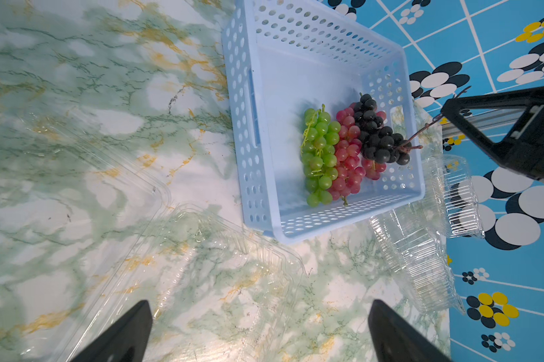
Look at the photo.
Tell me how the hand must move, in its own frame, to be at the light-blue basket at [303, 58]. A rough figure will do.
Answer:
right: 79 millimetres, up: 98 millimetres, forward: 354 millimetres
